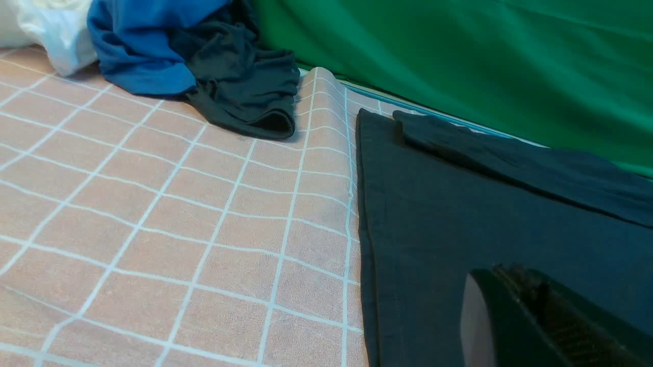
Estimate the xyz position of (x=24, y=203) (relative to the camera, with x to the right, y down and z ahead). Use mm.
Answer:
(-187, 9, 285)

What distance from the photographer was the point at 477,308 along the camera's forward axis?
105mm

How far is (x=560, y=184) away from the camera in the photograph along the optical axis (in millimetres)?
533

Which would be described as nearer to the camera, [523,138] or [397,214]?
[397,214]

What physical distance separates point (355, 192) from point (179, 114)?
177mm

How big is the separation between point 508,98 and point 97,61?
1.630 feet

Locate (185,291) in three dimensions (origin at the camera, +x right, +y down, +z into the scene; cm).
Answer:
(-8.3, 6.0, 26.9)

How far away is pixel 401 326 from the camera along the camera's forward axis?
0.969 ft

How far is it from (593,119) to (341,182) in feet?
1.374

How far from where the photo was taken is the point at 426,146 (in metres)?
0.510

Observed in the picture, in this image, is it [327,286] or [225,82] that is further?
[225,82]

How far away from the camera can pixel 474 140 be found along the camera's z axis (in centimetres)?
55.3

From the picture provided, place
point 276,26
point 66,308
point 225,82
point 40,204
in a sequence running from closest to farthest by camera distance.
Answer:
point 66,308 < point 40,204 < point 225,82 < point 276,26

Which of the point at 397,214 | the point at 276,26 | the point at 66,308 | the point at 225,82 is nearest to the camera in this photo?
the point at 66,308

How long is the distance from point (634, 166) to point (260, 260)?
0.611m

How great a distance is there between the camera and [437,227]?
1.308 ft

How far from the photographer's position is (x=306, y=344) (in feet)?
0.869

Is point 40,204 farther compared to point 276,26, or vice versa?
point 276,26

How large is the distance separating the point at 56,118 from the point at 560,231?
1.504 feet

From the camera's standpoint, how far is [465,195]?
0.456m

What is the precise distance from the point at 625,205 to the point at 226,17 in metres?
0.502

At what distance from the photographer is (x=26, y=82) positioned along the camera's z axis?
1.279 feet

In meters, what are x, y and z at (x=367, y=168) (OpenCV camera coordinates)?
(0.038, -0.020, 0.444)
